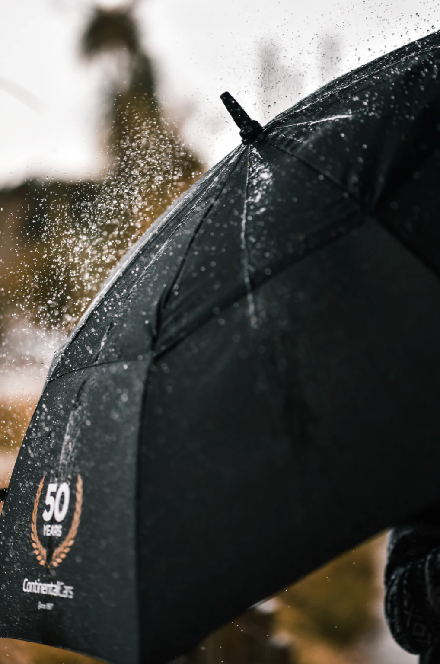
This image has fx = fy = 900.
Find the true width of the umbrella tip. Use centimetres.
1.7 centimetres
The umbrella tip is how far from the camera?
a: 103.8 centimetres
b: 204.0 centimetres
a
What does the umbrella tip measure lengthwise?
a: 10.1 centimetres
b: 6.3 centimetres
c: 16.1 centimetres
d: 3.9 centimetres
b
